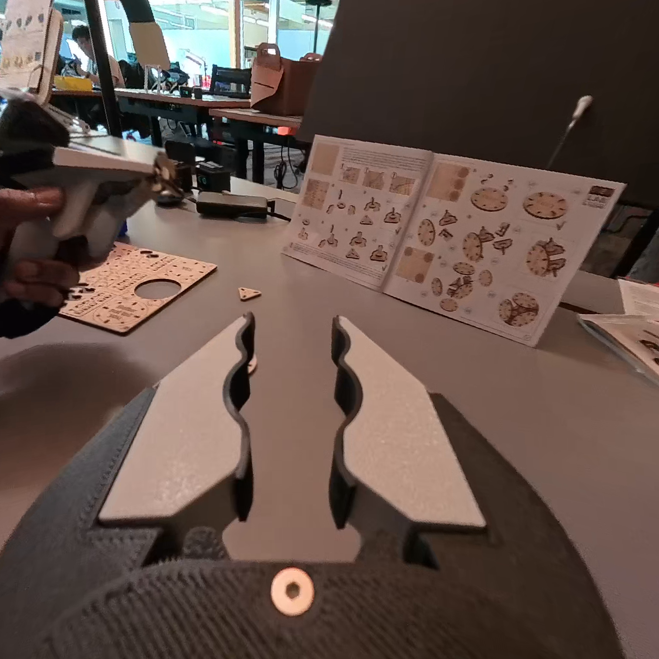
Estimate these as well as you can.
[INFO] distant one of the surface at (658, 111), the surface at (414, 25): the surface at (414, 25)
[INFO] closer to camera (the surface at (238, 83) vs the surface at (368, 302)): the surface at (368, 302)
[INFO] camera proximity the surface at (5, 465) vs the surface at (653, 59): the surface at (5, 465)
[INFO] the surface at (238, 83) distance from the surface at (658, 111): 136 inches
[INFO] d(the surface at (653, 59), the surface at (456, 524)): 19 inches
